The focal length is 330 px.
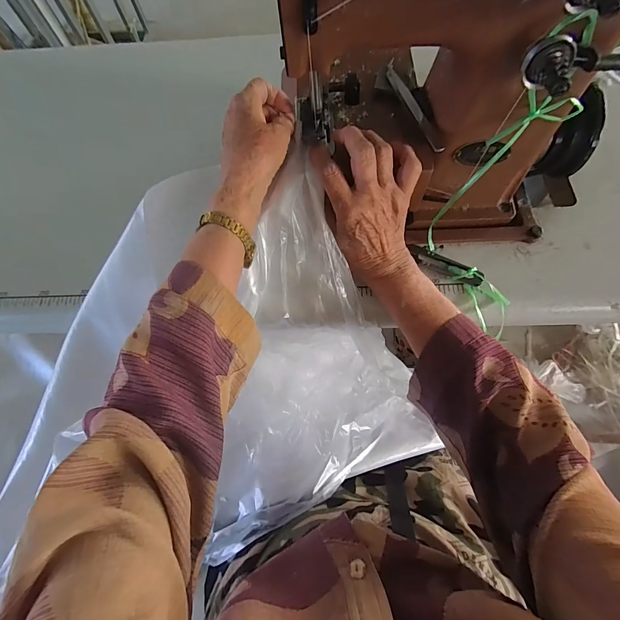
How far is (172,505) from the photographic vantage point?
0.641 ft

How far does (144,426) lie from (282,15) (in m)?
0.291

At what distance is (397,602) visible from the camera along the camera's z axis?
0.259 m

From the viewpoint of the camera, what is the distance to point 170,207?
0.379m

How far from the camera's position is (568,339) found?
1060 millimetres

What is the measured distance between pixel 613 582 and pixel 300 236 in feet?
1.090

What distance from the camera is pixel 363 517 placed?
40.3 cm

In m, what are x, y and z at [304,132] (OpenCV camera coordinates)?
(-0.005, -0.185, 0.347)

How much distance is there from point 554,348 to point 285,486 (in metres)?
1.023

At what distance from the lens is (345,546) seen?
0.288 m

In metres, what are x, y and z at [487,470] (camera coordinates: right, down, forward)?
(0.152, 0.137, 0.286)

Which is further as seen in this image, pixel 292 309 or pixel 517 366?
pixel 292 309

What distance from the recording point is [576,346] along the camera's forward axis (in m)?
1.039

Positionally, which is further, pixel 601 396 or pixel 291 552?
pixel 601 396

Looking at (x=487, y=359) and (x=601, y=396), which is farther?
(x=601, y=396)

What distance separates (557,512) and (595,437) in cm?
94.2

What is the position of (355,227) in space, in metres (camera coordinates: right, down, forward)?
(0.043, -0.079, 0.319)

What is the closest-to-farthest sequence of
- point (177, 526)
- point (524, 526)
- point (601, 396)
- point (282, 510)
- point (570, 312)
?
1. point (177, 526)
2. point (524, 526)
3. point (570, 312)
4. point (282, 510)
5. point (601, 396)

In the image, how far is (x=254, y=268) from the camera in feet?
1.169

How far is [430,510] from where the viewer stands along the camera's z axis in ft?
1.533

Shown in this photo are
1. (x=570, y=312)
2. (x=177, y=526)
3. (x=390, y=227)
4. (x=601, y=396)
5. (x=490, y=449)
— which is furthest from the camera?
(x=601, y=396)

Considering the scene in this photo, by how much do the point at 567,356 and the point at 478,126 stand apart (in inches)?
40.15

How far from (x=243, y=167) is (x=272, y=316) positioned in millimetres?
158
